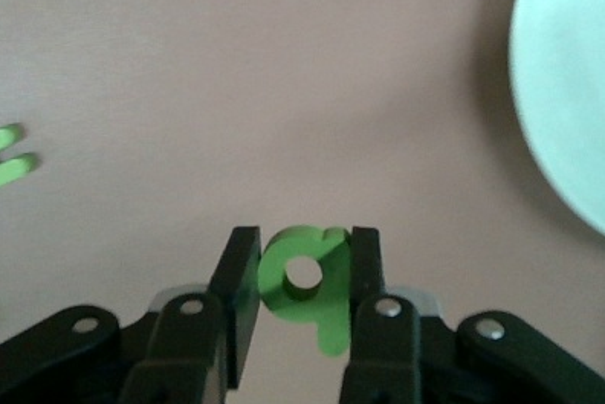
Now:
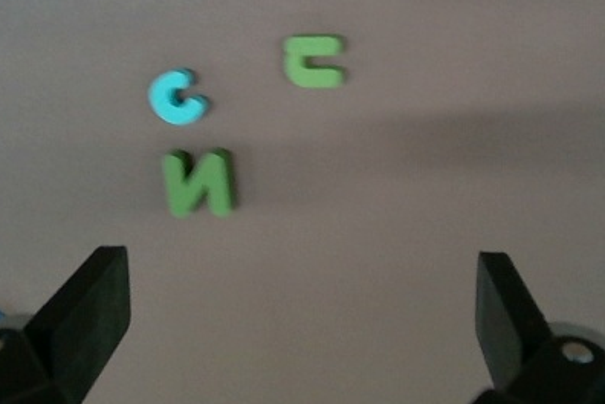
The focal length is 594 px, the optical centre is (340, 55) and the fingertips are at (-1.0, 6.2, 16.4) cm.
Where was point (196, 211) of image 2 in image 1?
out of view
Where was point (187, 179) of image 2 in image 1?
out of view
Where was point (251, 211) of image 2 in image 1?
[3, 333]
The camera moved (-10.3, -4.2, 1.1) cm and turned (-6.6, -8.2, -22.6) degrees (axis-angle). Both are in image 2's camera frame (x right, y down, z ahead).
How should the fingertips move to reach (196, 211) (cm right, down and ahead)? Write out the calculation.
Match in image 1: out of view, so can't triangulate
Estimated depth ≈ 29.8 cm
Right of the camera = (x − centre x) × depth ÷ focal length = (196 − 340) × 29.8 ÷ 594 = -7.2 cm
Down from the camera = (y − centre y) × depth ÷ focal length = (211 − 55) × 29.8 ÷ 594 = 7.8 cm
From the fingertips = (right, down, depth) − fingertips = (-7.2, 7.8, 29.8) − (-1.0, 6.2, 16.4) = (-6.2, 1.6, 13.4) cm
Would closing now pinch that exact spot? no
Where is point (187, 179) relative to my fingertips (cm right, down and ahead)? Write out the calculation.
Match in image 1: out of view, so can't triangulate
Estimated depth ≈ 29.0 cm
Right of the camera = (x − centre x) × depth ÷ focal length = (187 − 340) × 29.0 ÷ 594 = -7.5 cm
Down from the camera = (y − centre y) × depth ÷ focal length = (179 − 55) × 29.0 ÷ 594 = 6.1 cm
From the fingertips = (right, down, depth) − fingertips = (-7.5, 6.1, 29.0) − (-1.0, 6.2, 16.4) = (-6.5, -0.1, 12.6) cm
Would closing now pinch that exact spot? no
